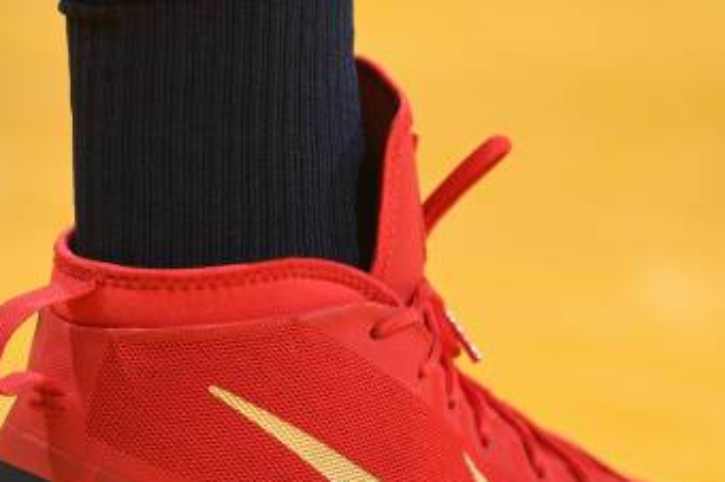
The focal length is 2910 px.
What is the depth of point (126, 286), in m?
0.99
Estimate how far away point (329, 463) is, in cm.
101.3
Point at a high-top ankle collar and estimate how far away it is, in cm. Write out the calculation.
Position in the image: (280, 276)
Edges: (71, 318), (416, 186)
Apparent size = √((416 - 71)² + (318 - 186)²) = 369 px
True size ≈ 12.8 cm
Depth = focal length · true size / apparent size = 2910 · 12.8 / 369 = 100.9 cm
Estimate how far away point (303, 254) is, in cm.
103.2
